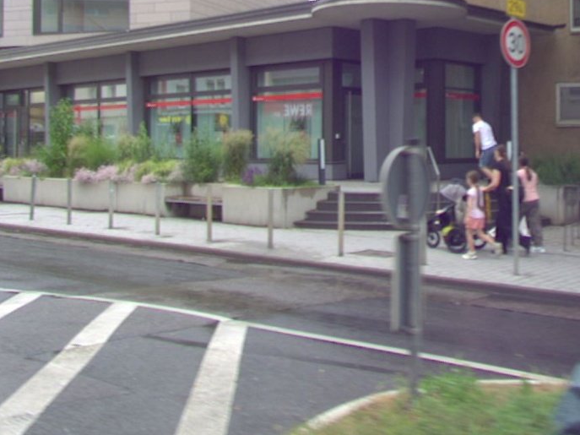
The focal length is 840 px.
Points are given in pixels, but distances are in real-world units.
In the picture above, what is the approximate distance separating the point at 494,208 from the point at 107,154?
12732mm

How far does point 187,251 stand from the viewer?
45.4 feet

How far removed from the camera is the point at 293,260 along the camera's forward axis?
40.4 feet

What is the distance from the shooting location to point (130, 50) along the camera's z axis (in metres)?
26.3

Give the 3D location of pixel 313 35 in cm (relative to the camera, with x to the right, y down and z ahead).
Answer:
(61, -453, 2138)

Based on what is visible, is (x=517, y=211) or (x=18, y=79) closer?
(x=517, y=211)

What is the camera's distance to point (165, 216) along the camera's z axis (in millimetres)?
19206

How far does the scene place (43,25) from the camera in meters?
35.6

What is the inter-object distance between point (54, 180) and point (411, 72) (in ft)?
32.8

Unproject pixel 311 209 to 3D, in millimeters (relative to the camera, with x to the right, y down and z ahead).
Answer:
(458, -166, 16876)

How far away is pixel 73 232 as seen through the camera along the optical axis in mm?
16758

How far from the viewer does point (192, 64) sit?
25024mm

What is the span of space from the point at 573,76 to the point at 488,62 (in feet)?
8.42

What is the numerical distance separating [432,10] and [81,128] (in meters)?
10.4

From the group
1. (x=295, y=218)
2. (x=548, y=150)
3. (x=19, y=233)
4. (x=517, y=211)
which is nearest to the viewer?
(x=517, y=211)

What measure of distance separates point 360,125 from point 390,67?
482cm

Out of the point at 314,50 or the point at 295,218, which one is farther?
the point at 314,50

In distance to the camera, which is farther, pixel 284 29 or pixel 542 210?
pixel 284 29

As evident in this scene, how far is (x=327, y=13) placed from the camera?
19133 millimetres

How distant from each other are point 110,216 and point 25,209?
4.17 m

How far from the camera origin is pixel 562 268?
10863 mm

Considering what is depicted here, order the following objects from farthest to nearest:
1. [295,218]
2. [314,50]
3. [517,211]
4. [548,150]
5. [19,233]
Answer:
[548,150] → [314,50] → [19,233] → [295,218] → [517,211]

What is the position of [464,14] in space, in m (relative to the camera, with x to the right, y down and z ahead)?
(4.12, -4.61, 19.15)
